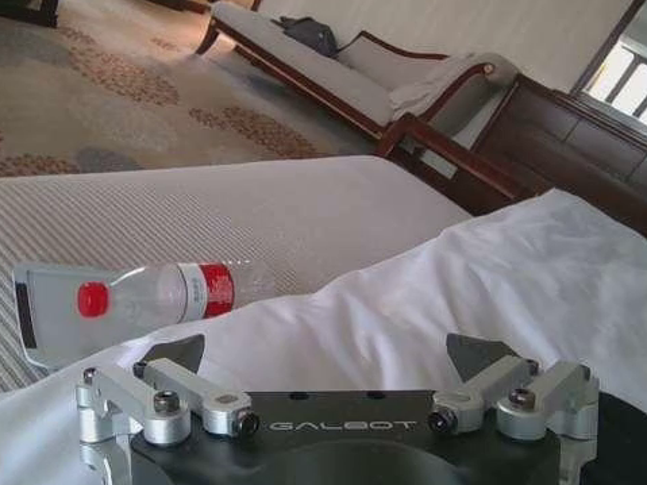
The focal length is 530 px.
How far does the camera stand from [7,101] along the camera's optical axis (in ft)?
5.59

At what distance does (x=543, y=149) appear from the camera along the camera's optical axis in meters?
2.92

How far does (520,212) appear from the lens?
3.629 feet

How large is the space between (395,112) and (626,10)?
1.42 metres

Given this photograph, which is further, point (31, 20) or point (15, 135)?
point (31, 20)

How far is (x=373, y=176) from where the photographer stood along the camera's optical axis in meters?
1.42

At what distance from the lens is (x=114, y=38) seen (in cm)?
288.7

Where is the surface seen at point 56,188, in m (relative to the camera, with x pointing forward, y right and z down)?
(0.662, -0.341, -0.069)

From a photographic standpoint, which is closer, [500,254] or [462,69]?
[500,254]

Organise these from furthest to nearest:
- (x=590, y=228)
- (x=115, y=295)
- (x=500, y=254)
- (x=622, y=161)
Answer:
(x=622, y=161) > (x=590, y=228) > (x=500, y=254) > (x=115, y=295)

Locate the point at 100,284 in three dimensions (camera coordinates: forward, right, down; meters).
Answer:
(0.479, -0.203, 0.038)

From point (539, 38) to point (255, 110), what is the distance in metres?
1.77

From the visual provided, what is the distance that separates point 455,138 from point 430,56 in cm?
62.5

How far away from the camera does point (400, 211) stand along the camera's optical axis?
126.4 centimetres

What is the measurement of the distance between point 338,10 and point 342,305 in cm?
380.0

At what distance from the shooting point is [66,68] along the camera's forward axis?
7.212ft

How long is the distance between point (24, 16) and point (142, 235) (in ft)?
7.73

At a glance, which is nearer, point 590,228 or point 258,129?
point 590,228

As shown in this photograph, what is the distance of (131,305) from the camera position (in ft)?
1.60

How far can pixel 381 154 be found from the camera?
1.71 metres

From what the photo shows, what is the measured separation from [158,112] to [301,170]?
4.458 ft

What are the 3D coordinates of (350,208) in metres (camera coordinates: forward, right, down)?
(1.119, 0.056, -0.071)

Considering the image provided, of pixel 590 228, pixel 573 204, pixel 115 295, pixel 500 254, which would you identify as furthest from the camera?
pixel 573 204
